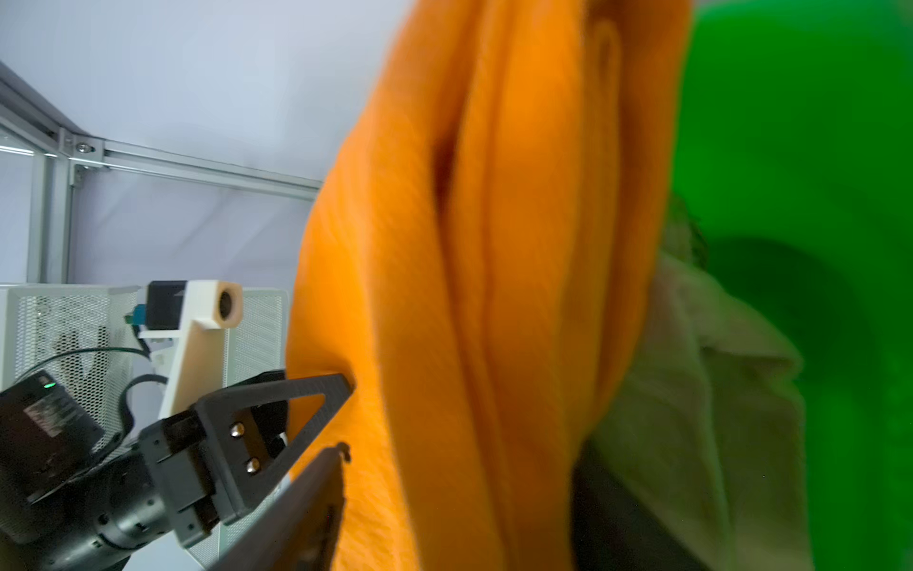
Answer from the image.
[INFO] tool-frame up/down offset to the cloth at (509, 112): 8.8 cm up
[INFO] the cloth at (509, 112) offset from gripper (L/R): 1.1 cm to the right
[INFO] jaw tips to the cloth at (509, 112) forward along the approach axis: 0.8 cm
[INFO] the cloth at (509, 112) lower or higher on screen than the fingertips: higher
